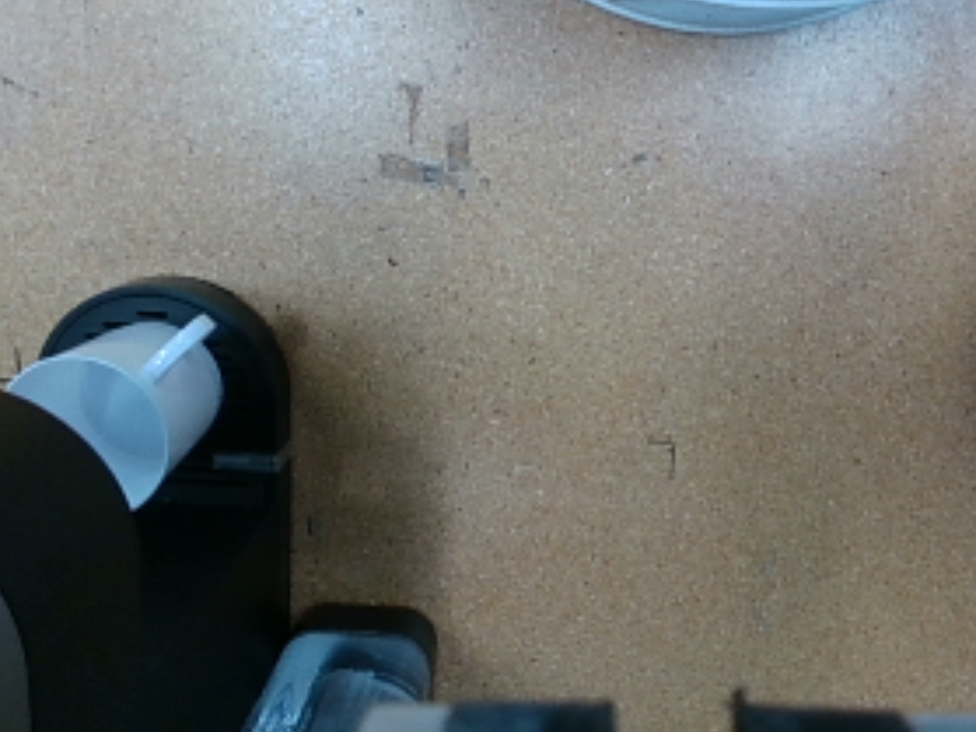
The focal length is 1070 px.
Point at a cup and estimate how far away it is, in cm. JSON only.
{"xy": [138, 390], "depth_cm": 45.3}
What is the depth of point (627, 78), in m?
0.517
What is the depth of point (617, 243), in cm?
53.5
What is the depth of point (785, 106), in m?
0.519
